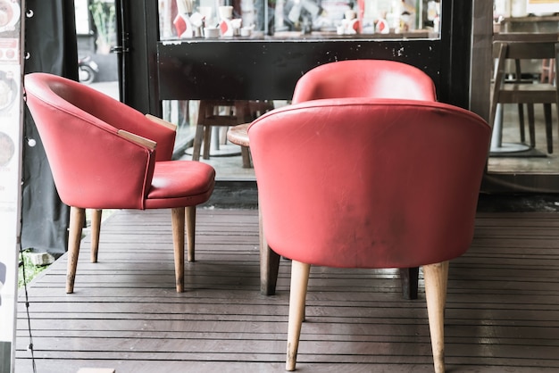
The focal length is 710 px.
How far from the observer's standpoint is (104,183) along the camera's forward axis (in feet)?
9.63

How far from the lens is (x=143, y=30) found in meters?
4.61

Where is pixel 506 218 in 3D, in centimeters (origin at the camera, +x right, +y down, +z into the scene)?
(137, 19, 430)

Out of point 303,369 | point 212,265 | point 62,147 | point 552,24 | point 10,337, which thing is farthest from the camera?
point 552,24

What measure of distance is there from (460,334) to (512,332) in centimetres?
20

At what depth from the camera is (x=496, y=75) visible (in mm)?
4516

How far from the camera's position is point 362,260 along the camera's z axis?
223 centimetres

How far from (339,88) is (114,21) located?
1754 mm

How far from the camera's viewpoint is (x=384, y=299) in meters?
3.02

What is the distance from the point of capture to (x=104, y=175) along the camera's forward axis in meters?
2.92

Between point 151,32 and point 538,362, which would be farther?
point 151,32

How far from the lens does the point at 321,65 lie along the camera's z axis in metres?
4.05

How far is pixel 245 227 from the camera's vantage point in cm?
414

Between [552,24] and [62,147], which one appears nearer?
[62,147]

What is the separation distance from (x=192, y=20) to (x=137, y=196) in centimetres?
199

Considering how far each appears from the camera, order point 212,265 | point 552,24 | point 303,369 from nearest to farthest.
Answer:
point 303,369 → point 212,265 → point 552,24

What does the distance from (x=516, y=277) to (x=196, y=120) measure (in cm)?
237

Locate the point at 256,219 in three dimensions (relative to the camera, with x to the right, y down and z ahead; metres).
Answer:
(-0.14, 0.20, 4.29)

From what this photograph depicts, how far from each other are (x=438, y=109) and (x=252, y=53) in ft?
8.65

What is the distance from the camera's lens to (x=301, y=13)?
4531 mm

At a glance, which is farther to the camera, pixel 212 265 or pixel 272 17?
pixel 272 17

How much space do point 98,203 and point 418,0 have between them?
252 centimetres

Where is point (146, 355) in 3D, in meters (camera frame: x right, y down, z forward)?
(-0.47, 0.59, 2.50)
